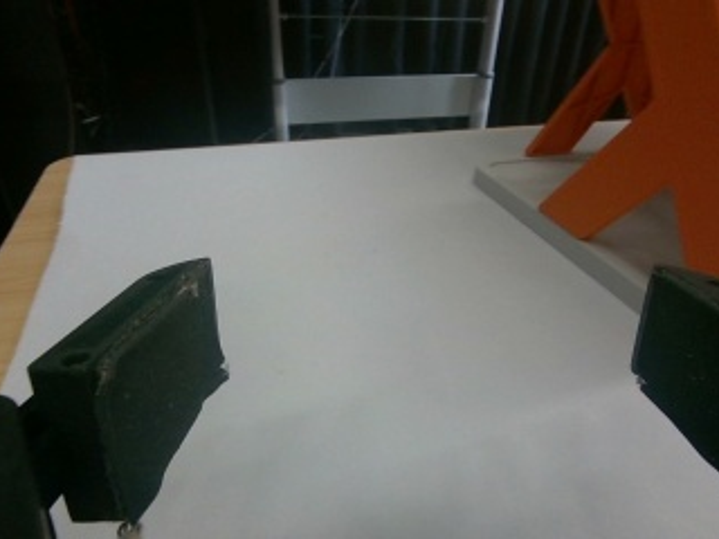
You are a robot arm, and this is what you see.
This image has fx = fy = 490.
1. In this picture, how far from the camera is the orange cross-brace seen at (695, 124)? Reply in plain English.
The range from the camera to the orange cross-brace seen at (695, 124) is 17.4 cm.
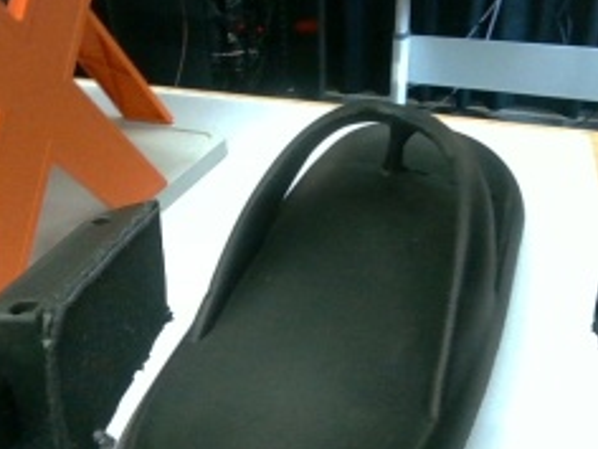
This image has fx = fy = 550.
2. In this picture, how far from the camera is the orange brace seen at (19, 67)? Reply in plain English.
The range from the camera to the orange brace seen at (19, 67) is 20.0 cm.
